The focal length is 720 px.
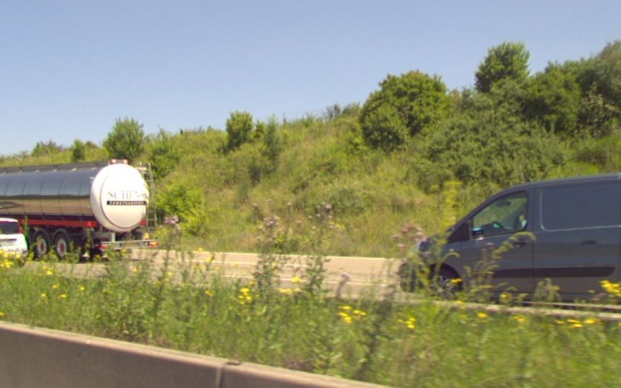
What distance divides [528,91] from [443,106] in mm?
6295

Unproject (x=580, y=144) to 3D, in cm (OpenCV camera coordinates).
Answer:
(1099, -194, 3001)

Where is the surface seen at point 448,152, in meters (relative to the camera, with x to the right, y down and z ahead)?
(6.21, -1.81, 33.14)

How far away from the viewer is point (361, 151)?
121 ft

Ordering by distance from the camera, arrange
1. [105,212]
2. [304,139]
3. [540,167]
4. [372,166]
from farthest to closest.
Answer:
1. [304,139]
2. [372,166]
3. [540,167]
4. [105,212]

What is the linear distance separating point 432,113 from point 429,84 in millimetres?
1794

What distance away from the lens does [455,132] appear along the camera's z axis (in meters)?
33.9

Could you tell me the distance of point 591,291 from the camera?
31.1 ft

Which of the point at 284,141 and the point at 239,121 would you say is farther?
the point at 239,121

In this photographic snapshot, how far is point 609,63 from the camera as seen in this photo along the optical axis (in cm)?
3100

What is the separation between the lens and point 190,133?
52.8 metres

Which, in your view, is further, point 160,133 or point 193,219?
point 160,133

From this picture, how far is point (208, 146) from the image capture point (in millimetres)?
48021

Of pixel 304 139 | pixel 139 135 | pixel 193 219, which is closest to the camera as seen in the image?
pixel 193 219

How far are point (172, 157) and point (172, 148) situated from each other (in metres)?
0.78

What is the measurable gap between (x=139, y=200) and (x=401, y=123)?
1706cm

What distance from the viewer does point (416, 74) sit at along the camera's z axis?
1533 inches

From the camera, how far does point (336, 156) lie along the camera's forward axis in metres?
37.8

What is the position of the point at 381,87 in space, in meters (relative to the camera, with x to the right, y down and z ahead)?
(3.75, -5.54, 38.94)

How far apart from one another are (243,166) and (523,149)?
17.0 m

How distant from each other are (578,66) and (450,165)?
6917mm

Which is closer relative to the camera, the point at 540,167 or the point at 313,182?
the point at 540,167

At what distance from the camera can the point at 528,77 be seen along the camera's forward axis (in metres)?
35.0
